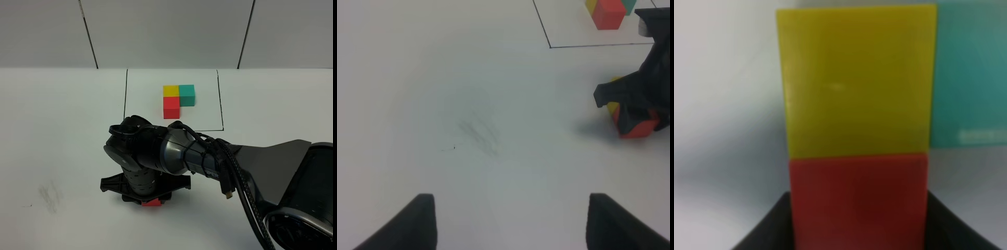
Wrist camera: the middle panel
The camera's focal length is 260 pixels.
[INFO] L/R of the red block at column 638, row 128 w.r.t. gripper: right
[INFO] the red block at column 638, row 128 approach-axis distance ahead of gripper: 18.8 cm
